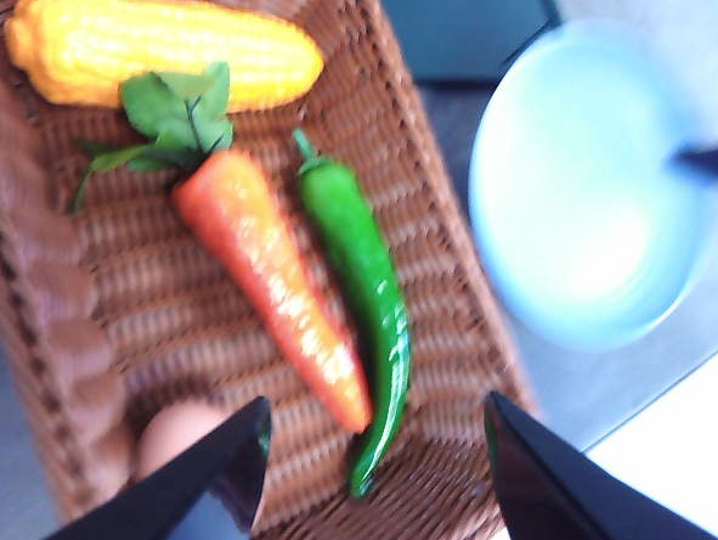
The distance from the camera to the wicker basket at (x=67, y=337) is 19 cm.
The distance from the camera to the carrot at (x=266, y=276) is 25 cm.
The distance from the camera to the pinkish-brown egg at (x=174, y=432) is 21 cm.
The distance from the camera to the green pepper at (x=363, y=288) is 27 cm.
